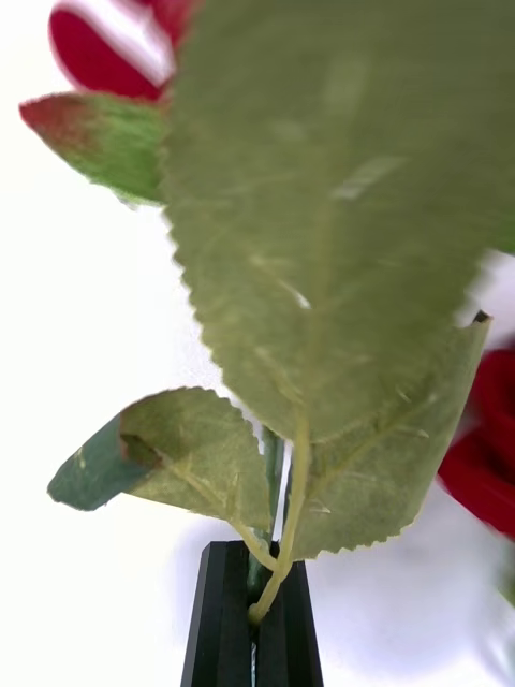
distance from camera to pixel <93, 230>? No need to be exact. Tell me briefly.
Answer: The camera is 104 mm from pixel <93, 230>.
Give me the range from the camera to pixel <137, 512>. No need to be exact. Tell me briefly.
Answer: It's 122 mm away.
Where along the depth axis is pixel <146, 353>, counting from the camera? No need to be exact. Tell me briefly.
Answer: 112 mm.
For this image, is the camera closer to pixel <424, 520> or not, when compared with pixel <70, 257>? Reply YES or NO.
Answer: NO
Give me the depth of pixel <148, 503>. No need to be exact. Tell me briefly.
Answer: Its depth is about 122 mm.
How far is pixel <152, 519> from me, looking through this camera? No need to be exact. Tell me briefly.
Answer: Its depth is about 123 mm.
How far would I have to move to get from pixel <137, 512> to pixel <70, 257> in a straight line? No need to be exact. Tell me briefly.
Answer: About 74 mm, straight-line.
